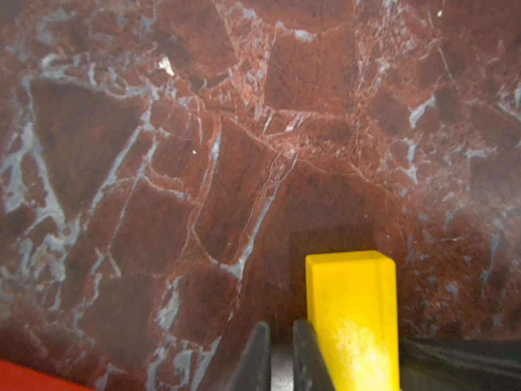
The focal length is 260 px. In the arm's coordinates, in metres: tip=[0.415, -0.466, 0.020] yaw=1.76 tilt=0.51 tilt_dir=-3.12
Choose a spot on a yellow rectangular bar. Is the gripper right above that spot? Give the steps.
Yellow rectangular bar: at (352, 301)
Spot straight below the gripper: (281, 328)
Error right in the picture: about 0.023 m
Error up in the picture: about 0.014 m
Picture right, in the arm's axes = (cos(yaw), sin(yaw)) = (cos(1.76), sin(1.76)) = (-0.188, 0.982)
Picture up, in the arm's axes = (-sin(yaw), cos(yaw)) = (-0.982, -0.188)
Move = error right * picture right + error up * picture up = 0.023 * (-0.188, 0.982) + 0.014 * (-0.982, -0.188) = (-0.018, 0.020) m
New position = tip + move = (0.415, -0.466) + (-0.018, 0.020) = (0.397, -0.446) m
Length of the move = sqrt((-0.018)^2 + 0.020^2) = 0.027 m
Lined up (within 0.02 m)? 0.027 >= 0.02, so no
